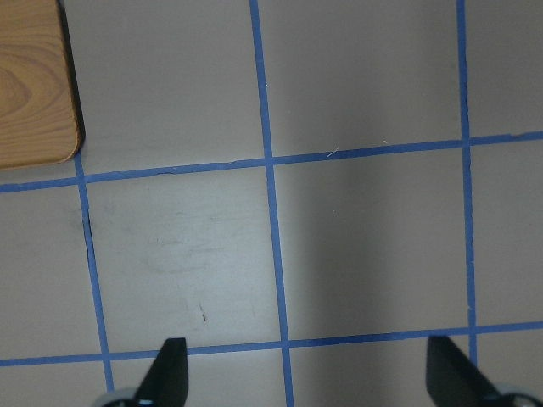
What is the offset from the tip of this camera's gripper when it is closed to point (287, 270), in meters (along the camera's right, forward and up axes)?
(0.003, 0.341, -0.029)

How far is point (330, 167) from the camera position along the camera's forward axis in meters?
0.485

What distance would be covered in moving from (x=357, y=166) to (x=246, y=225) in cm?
15.7

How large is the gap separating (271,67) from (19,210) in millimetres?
372

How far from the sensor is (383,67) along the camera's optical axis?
1.540ft

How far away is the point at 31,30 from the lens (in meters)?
0.479

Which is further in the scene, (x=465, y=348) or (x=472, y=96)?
(x=465, y=348)

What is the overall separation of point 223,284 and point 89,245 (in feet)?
0.594

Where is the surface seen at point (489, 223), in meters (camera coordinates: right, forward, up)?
(0.264, 0.485, -0.026)

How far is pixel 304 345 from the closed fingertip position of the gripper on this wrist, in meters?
0.375

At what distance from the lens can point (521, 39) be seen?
46.0 centimetres

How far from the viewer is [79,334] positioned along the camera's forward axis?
523 mm

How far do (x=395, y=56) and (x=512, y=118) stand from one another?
0.158 metres

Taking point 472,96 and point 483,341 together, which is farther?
point 483,341

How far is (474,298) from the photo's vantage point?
496 mm

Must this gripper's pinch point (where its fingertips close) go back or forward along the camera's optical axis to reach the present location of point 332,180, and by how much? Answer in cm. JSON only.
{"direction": "forward", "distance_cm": 32.6}

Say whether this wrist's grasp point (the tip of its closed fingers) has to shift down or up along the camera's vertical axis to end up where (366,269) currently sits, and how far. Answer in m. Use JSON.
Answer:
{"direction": "down", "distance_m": 0.026}

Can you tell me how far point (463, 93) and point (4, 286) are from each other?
635 millimetres

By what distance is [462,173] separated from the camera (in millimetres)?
479

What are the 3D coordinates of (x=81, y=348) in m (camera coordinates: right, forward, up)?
(-0.260, 0.524, -0.195)

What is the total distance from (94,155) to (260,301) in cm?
28.1

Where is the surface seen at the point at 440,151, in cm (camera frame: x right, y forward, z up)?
(20.1, 47.7, 6.3)

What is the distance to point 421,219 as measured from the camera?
487 millimetres

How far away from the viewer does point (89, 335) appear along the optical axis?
0.522 meters
